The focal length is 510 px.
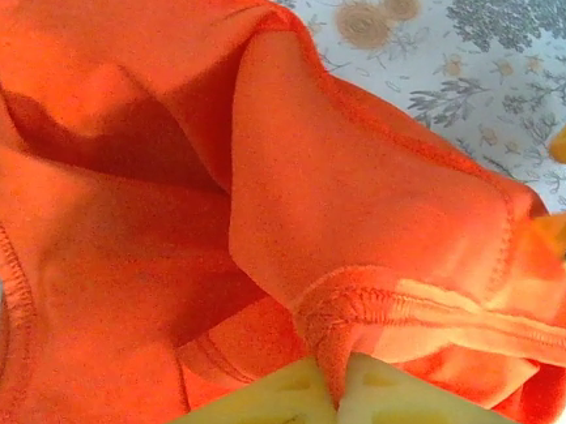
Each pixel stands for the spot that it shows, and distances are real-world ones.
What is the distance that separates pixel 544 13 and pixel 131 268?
39.6 cm

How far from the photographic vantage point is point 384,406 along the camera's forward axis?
0.236 ft

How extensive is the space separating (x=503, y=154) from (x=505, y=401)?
178mm

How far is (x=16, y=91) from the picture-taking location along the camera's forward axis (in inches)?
11.28

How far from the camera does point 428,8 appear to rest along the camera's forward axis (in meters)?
0.40

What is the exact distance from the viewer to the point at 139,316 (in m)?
0.27

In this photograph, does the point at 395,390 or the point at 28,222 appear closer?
the point at 395,390

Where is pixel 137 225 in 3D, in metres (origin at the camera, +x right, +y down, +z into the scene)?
(-0.078, 0.007, 0.286)

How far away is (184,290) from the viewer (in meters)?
0.28

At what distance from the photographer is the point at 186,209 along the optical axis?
0.29 m

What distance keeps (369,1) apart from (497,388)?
0.30 m

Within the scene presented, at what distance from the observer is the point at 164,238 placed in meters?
0.29

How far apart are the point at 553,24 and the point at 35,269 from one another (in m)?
0.43

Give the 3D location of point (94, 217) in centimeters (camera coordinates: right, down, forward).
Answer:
(-10.0, 0.3, 28.2)

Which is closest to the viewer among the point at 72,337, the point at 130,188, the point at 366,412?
the point at 366,412

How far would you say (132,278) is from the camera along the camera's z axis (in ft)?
0.91

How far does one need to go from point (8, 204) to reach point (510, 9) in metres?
0.40

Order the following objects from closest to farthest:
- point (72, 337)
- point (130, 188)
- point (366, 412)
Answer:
point (366, 412) → point (72, 337) → point (130, 188)

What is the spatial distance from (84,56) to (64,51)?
1.1 cm

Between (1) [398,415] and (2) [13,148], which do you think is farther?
(2) [13,148]

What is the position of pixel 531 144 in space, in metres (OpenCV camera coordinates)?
(0.189, -0.052, 0.371)

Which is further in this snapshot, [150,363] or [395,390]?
[150,363]

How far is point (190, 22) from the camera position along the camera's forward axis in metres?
0.27
